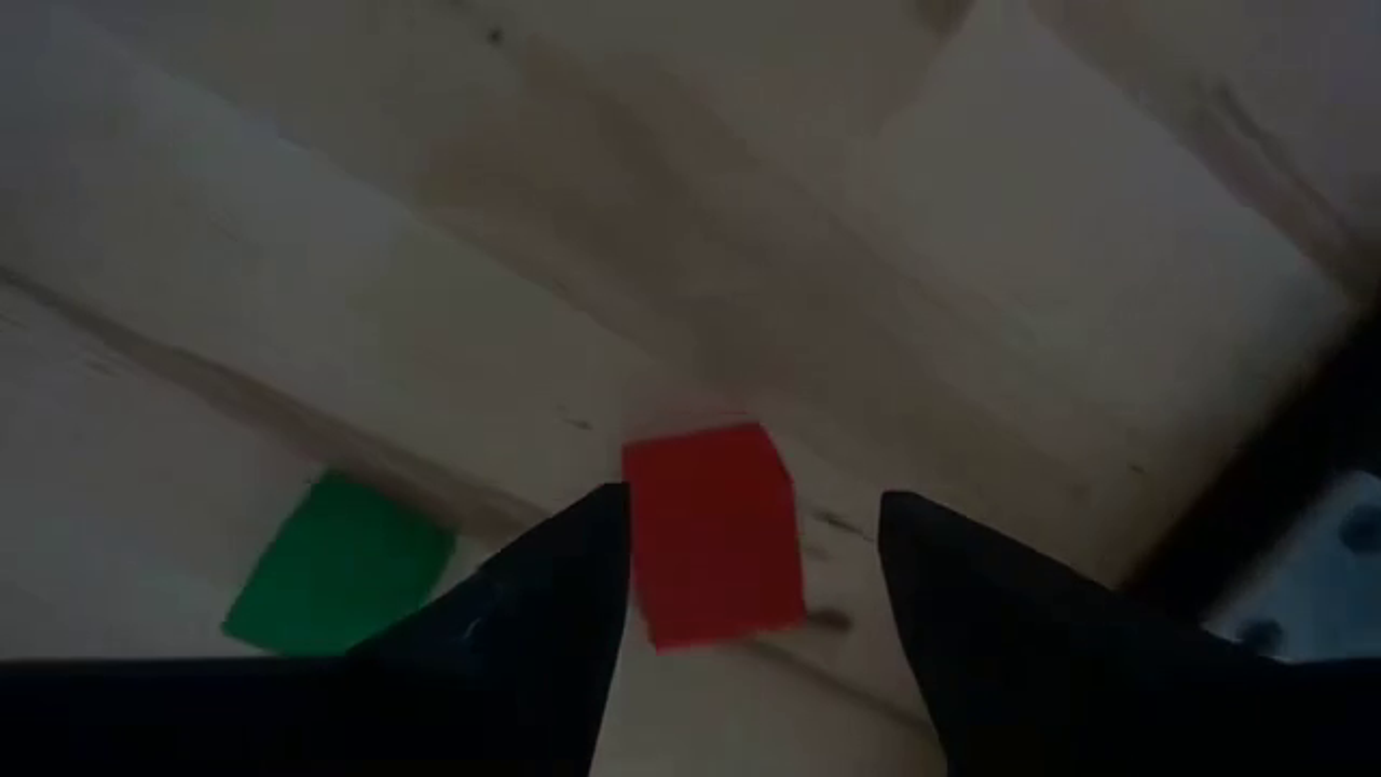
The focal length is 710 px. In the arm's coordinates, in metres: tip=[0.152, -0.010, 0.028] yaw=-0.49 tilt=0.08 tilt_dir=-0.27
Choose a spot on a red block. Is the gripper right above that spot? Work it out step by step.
Red block: pixel (717, 553)
Going straight down, the gripper lands at: (734, 422)
Gap right in the image ≈ -0.005 m
Gap up in the image ≈ -0.015 m
Image right, in the arm's axes = (cos(yaw), sin(yaw)) = (cos(-0.49), sin(-0.49)) = (0.882, -0.471)
Image up, in the arm's axes = (-sin(yaw), cos(yaw)) = (0.471, 0.882)
Move = gap right × image right + gap up × image up = -0.005 × (0.882, -0.471) + (-0.015) × (0.471, 0.882) = (-0.011, -0.011) m
Goal = tip + move = (0.152, -0.010) + (-0.011, -0.011) = (0.141, -0.021) m
Length of the move = √((-0.011)² + (-0.011)²) = 0.016 m
Lined up (within 0.02 m)? 0.016 < 0.02, so yes
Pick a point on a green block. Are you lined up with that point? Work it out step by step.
Green block: pixel (352, 562)
Going straight down, the gripper lands at: (734, 422)
Gap right in the image ≈ -0.075 m
Gap up in the image ≈ -0.022 m
Image right, in the arm's axes = (cos(yaw), sin(yaw)) = (cos(-0.49), sin(-0.49)) = (0.882, -0.471)
Image up, in the arm's axes = (-sin(yaw), cos(yaw)) = (0.471, 0.882)
Move = gap right × image right + gap up × image up = -0.075 × (0.882, -0.471) + (-0.022) × (0.471, 0.882) = (-0.077, 0.016) m
Goal = tip + move = (0.152, -0.010) + (-0.077, 0.016) = (0.075, 0.006) m
Length of the move = √((-0.077)² + 0.016²) = 0.079 m
Lined up (within 0.02 m)? 0.079 ≥ 0.02, so no
